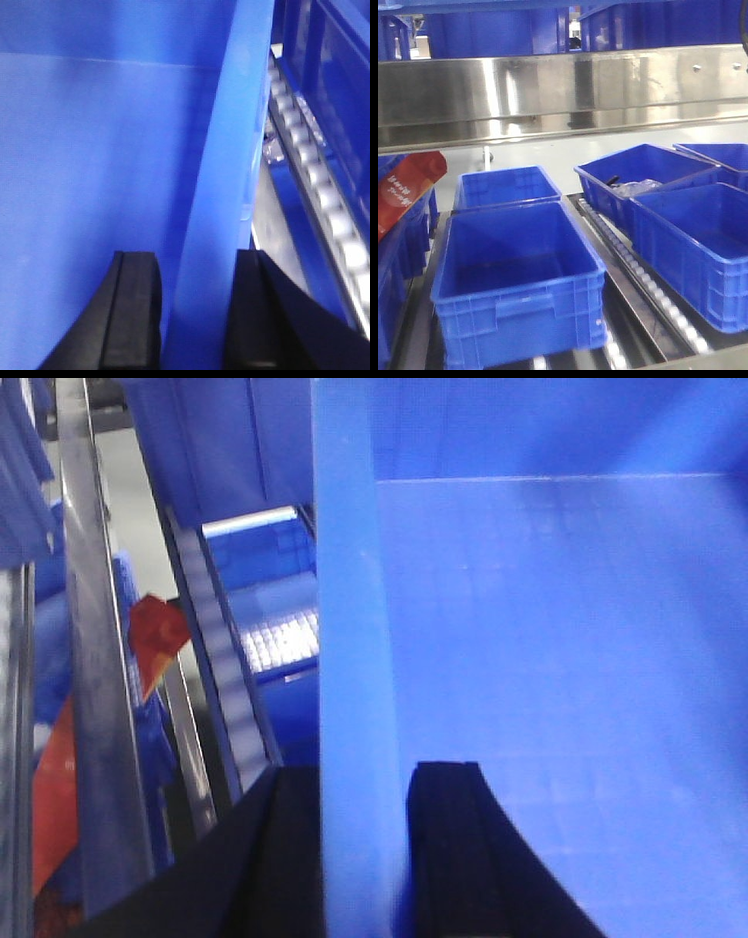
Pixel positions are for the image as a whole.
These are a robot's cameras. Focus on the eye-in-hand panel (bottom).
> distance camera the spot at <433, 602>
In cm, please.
around 31cm
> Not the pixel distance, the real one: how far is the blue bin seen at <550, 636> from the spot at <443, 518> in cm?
around 9cm
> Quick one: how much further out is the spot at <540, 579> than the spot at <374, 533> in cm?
around 16cm
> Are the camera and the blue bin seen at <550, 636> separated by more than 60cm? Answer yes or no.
no
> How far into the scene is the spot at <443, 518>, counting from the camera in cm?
around 34cm
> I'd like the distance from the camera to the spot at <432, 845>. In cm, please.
around 9cm
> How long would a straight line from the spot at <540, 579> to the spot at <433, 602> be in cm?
around 6cm
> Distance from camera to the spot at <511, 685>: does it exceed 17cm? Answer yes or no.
yes
